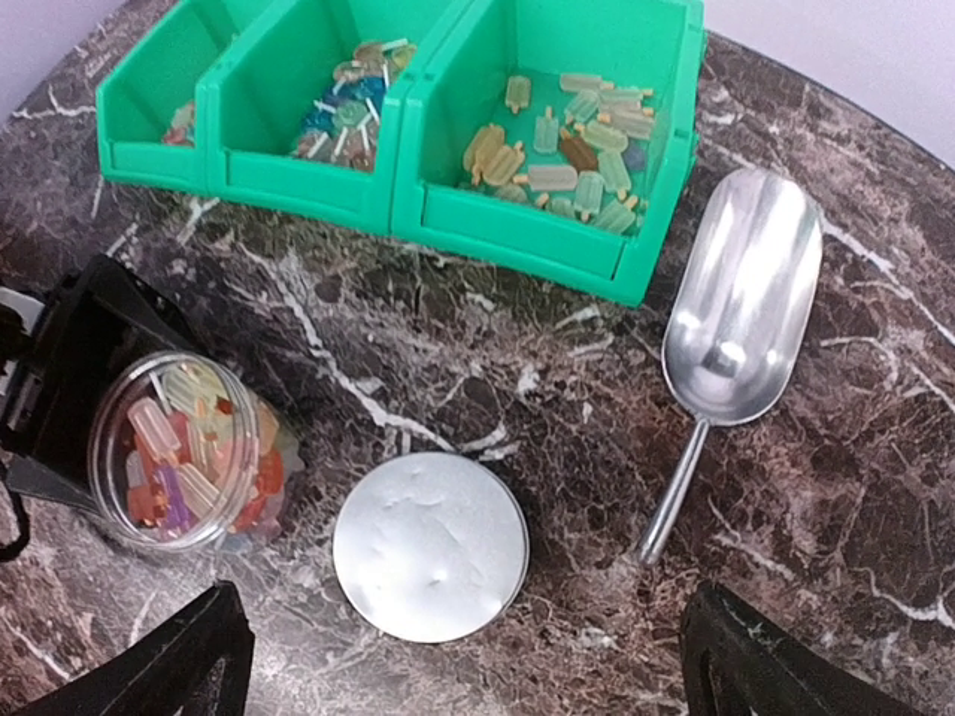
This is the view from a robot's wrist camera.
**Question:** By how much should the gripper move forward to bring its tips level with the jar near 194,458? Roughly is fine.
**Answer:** Still 9 centimetres.

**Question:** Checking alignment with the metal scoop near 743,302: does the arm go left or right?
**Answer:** Going by the photo, right.

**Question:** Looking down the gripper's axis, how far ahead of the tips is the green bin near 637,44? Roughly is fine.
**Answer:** About 25 centimetres.

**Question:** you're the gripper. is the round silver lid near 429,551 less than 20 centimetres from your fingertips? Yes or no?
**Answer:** Yes.

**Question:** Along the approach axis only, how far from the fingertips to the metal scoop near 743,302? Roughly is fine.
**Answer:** It's 12 centimetres.

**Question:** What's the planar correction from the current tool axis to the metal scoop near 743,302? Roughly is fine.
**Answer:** It's 12 centimetres right and 3 centimetres up in the gripper's frame.

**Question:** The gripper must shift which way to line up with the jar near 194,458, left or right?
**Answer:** I'd say left.

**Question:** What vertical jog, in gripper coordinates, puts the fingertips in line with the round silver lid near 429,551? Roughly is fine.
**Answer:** You'd move 7 centimetres down.

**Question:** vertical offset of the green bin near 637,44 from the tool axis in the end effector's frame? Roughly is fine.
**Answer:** The up/down offset of the green bin near 637,44 from the tool axis, in gripper coordinates, is 15 centimetres up.

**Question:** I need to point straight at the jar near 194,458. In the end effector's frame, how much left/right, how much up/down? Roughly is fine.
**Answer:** To center the jar near 194,458 on the tool axis, the gripper moves 11 centimetres left and 3 centimetres down.

